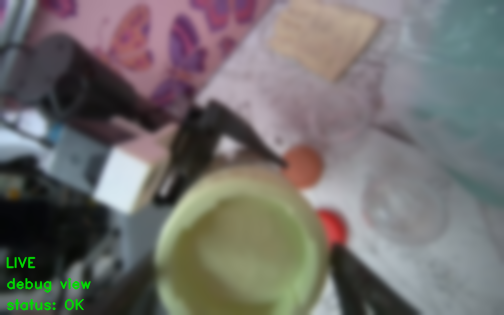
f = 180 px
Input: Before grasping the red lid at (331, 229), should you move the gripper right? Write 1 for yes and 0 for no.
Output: 1
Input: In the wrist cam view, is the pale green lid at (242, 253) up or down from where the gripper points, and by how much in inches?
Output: Up: 0.2 inches.
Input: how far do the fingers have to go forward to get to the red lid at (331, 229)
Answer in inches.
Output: 5.8 inches.
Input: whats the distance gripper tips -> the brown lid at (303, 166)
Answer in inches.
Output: 10.9 inches.
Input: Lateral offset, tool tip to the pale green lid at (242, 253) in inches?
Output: Left: 0.1 inches.
